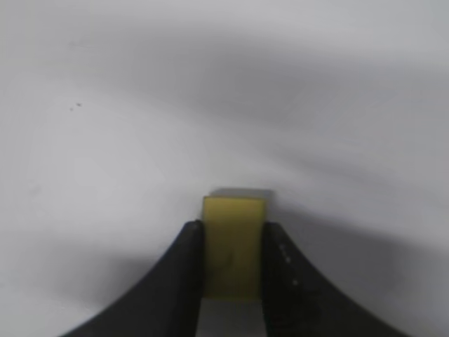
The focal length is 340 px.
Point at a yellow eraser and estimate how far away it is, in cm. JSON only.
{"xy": [236, 242], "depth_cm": 11.6}
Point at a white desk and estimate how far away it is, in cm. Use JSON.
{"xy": [140, 106], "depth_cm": 13.1}
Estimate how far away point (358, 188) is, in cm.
12.7
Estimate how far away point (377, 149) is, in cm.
12.7
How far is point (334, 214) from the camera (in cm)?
12.7
